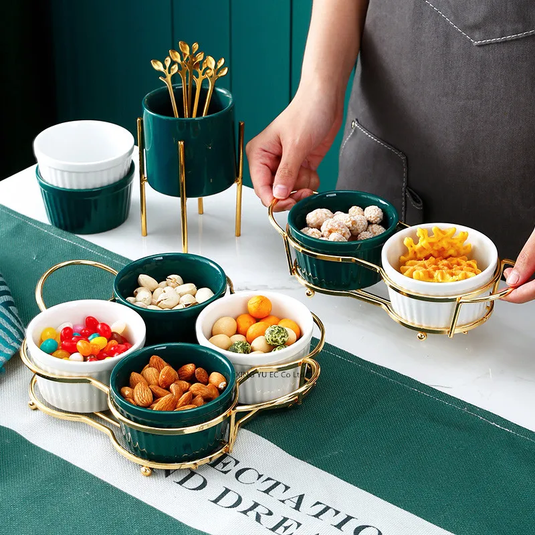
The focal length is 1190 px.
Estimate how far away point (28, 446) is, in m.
0.860
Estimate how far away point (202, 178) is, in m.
1.060
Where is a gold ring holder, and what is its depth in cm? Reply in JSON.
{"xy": [231, 412], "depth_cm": 83.0}
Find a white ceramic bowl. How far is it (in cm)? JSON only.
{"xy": [73, 368], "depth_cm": 85.0}
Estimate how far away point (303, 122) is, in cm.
112.2
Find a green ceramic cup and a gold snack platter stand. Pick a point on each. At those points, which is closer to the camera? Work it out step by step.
Green ceramic cup: at (168, 417), depth ~ 80.1 cm
Gold snack platter stand: at (396, 287), depth ~ 90.7 cm
Depths: 80.1 < 90.7
Answer: green ceramic cup
